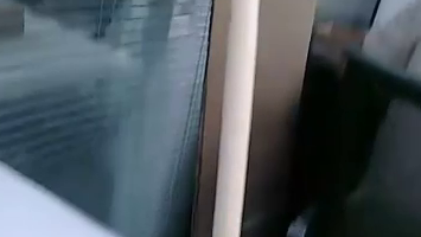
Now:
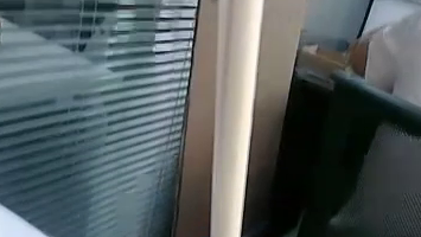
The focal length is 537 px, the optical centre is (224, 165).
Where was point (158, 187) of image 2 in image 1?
[179, 168]
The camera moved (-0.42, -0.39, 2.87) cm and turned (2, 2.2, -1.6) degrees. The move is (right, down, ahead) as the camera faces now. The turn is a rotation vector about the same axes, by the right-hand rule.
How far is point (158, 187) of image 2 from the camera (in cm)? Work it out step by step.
In image 1: (179, 168)
Lens distortion: small
With the camera's turn undone = (179, 168) rotated by (-2, -2.2, 1.6) degrees = (158, 185)
Disparity in y = 185 − 187 = -2 px, too small to triangulate
Estimated depth ≈ 119.9 cm
